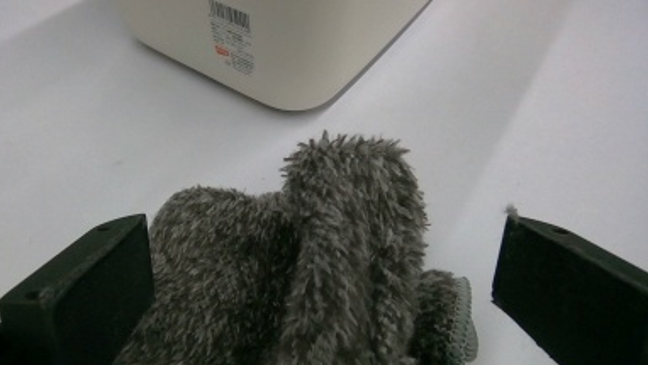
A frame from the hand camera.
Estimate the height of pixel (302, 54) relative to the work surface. About 50 mm
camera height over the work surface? About 159 mm
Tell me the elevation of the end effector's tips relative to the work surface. About 60 mm
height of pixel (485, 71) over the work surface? About 0 mm
